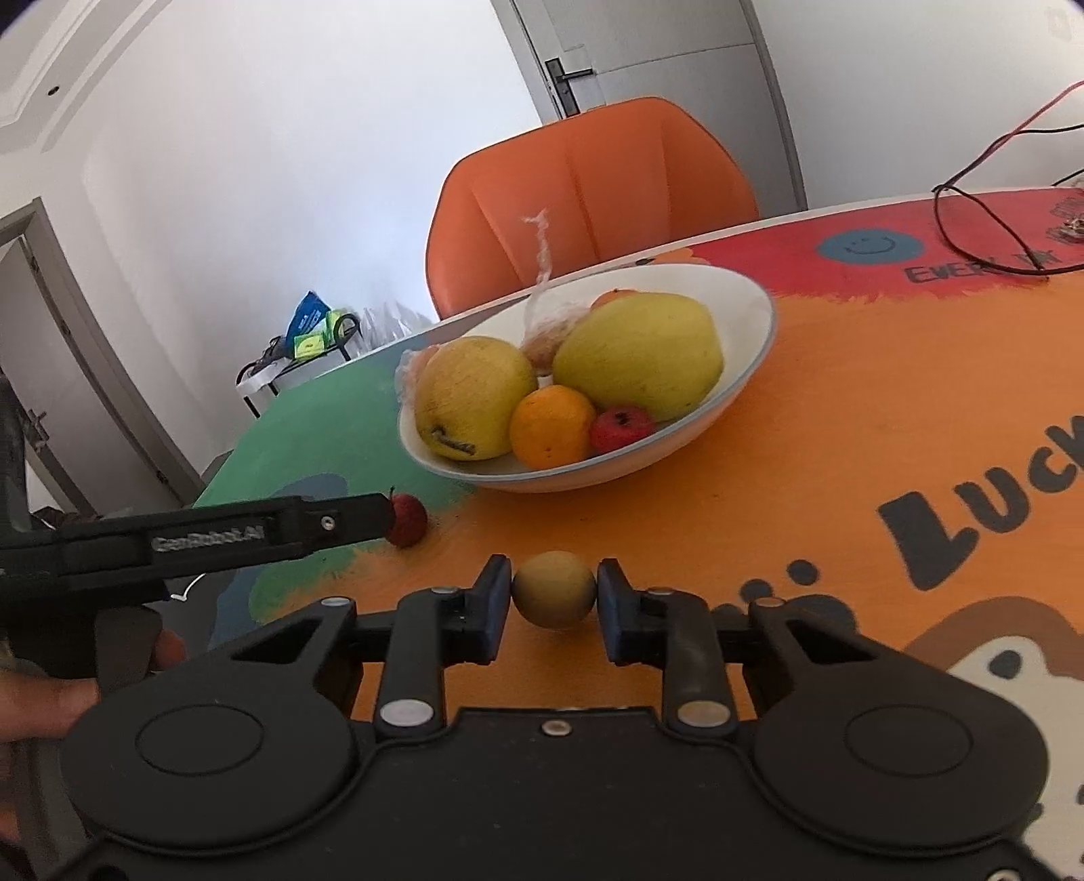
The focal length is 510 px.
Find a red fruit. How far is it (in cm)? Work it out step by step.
Location: (407, 518)
Endpoints: (405, 549), (412, 495)
Size in pixels = √((412 − 405)² + (549 − 495)²) = 54 px
Real size ≈ 2.7 cm
Depth = focal length × real size ÷ size in pixels = 510 × 2.7 ÷ 54 = 25.5 cm
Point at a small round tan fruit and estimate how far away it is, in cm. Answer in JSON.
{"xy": [553, 586], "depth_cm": 12.3}
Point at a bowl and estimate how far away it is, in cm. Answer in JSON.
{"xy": [757, 319], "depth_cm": 22.3}
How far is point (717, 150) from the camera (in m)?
0.56
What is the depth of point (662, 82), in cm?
141.9
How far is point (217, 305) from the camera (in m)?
1.94
